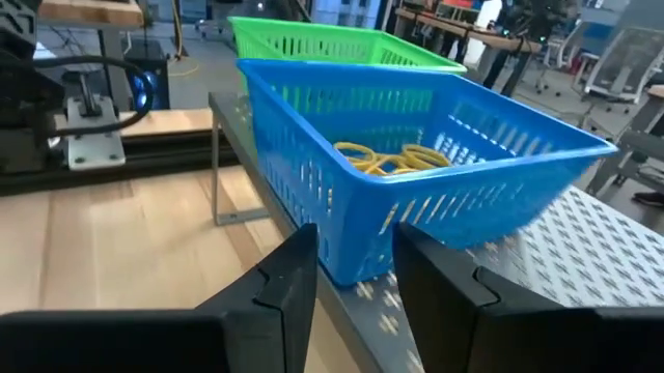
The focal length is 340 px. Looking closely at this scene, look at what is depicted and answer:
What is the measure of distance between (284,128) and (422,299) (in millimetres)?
85

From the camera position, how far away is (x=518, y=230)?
180mm

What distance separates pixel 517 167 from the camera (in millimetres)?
130

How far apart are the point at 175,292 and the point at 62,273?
9.0 centimetres

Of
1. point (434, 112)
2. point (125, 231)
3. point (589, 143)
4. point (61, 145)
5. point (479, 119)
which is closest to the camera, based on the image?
point (589, 143)

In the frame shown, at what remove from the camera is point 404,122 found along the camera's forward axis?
25.0cm

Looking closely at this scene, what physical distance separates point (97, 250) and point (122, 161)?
0.114 metres

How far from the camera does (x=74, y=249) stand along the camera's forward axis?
0.285 metres

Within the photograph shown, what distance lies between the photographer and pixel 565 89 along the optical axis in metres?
3.910

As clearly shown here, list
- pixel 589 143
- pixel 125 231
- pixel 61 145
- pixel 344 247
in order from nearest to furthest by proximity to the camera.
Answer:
pixel 344 247 < pixel 589 143 < pixel 125 231 < pixel 61 145

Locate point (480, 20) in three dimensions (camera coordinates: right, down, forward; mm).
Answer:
(1340, -1470, 2991)

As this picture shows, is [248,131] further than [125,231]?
No

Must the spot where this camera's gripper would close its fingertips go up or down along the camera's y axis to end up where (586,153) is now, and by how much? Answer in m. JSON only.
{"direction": "up", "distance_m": 0.033}

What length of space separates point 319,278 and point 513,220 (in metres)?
0.101

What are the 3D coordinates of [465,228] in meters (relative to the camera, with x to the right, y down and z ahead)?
(0.058, 0.019, 0.145)

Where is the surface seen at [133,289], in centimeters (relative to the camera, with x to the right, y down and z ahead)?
(-15.4, 8.2, 26.3)

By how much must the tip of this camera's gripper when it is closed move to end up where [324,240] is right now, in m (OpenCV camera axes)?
(-0.013, 0.002, 0.018)

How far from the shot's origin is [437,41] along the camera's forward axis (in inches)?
133.61

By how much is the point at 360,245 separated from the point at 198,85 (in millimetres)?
3062

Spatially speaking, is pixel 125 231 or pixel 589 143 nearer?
pixel 589 143

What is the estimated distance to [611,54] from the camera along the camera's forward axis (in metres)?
3.025

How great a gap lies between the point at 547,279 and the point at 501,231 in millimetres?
28

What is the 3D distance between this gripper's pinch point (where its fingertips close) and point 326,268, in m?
0.030

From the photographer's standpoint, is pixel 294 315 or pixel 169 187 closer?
pixel 294 315

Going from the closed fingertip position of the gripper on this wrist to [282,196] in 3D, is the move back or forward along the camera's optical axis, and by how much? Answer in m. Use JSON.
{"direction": "forward", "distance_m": 0.054}

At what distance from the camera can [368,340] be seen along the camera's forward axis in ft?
0.364

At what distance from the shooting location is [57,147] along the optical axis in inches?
14.24
